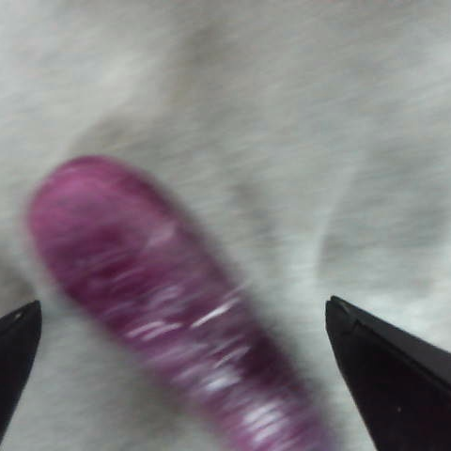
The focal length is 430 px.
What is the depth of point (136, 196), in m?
0.107
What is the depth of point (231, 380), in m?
0.115
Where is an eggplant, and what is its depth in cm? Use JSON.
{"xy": [168, 310], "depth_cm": 10.9}
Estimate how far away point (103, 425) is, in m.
0.148
